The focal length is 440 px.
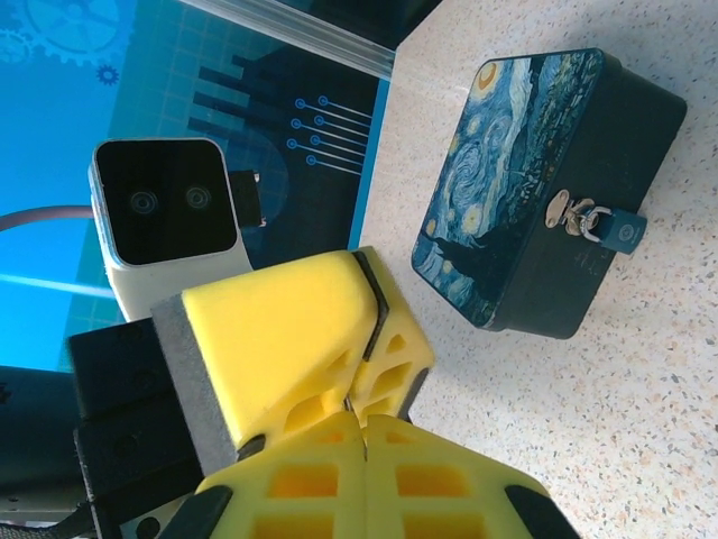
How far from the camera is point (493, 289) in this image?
0.907ft

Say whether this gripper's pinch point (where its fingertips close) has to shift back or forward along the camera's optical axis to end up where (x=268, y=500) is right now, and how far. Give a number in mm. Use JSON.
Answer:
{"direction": "back", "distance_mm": 32}

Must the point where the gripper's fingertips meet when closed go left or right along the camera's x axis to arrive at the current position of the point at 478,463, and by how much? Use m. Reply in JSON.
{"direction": "right", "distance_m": 0.017}

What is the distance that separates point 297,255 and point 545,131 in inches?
22.32

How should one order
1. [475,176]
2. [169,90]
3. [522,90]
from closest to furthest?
[522,90]
[475,176]
[169,90]

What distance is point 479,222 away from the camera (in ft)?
0.993

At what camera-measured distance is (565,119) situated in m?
0.246

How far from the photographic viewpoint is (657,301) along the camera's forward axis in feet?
0.831

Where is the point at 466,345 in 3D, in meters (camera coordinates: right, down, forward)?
(0.099, 0.067, 0.411)

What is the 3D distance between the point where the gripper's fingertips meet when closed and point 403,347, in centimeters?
2.0

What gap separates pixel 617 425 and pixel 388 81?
0.716 meters

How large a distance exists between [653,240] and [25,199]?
2.510 feet

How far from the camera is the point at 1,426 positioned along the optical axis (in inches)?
6.39

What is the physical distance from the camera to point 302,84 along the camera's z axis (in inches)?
30.48

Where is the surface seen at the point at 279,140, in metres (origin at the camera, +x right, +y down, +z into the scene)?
(-0.141, -0.231, 0.763)

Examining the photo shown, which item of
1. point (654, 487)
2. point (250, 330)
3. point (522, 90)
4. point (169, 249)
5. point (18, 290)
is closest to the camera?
point (250, 330)

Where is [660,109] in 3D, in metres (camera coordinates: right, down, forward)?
(0.174, -0.096, 0.252)

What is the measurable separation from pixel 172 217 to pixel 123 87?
2.184ft

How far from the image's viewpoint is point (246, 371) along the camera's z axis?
8.4 centimetres

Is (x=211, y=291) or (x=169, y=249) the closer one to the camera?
(x=211, y=291)

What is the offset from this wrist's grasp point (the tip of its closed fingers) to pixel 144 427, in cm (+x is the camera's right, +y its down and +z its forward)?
(-6.3, 0.9, 3.1)

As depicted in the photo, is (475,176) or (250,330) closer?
(250,330)

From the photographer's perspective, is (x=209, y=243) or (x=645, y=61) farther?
(x=645, y=61)

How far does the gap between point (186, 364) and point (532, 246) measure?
21.5 cm

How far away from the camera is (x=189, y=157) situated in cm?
15.4

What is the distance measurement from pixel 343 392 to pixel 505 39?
1.548 ft

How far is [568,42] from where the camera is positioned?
1.195 ft
